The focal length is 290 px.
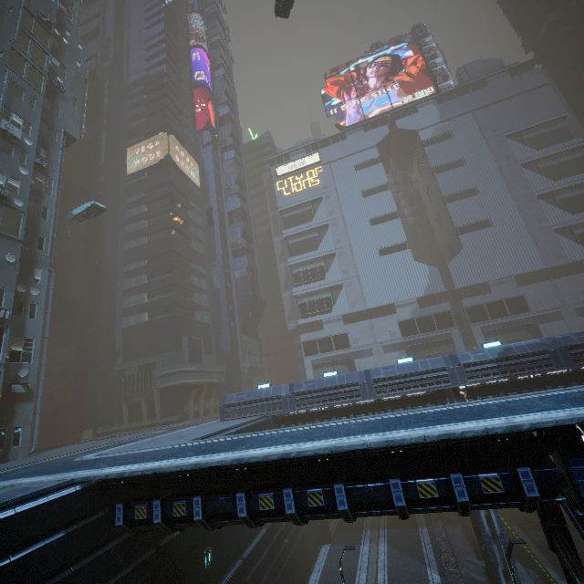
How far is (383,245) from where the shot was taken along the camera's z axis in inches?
1966

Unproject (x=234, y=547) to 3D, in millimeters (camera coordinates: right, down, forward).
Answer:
(-2927, 12883, 14750)

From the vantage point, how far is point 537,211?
4412 cm

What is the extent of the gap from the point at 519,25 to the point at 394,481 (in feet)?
286

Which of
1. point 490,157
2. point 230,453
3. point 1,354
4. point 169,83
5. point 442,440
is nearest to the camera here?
point 442,440

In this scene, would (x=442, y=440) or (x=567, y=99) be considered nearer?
(x=442, y=440)

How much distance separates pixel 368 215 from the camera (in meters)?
52.2

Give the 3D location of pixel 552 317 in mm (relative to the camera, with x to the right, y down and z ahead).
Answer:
(35938, 3462, 40281)

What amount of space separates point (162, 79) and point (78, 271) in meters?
38.2

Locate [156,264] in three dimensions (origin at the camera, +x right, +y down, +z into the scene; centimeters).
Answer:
(-1930, -396, 4159)

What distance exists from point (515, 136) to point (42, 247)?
66.7m

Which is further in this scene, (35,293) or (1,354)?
(35,293)

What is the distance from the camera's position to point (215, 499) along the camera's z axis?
803cm

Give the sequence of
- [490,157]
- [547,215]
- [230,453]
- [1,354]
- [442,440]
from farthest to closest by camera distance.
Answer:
[490,157], [547,215], [1,354], [230,453], [442,440]

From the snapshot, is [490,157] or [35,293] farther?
[490,157]

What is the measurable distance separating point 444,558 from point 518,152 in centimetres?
5553

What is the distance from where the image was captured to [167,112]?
1957 inches

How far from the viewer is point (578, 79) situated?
48531 mm

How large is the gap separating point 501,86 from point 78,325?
77122mm

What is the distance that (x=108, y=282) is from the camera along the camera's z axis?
1609 inches

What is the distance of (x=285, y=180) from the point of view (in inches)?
2334

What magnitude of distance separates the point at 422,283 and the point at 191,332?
3607 centimetres

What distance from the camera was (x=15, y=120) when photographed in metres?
23.6
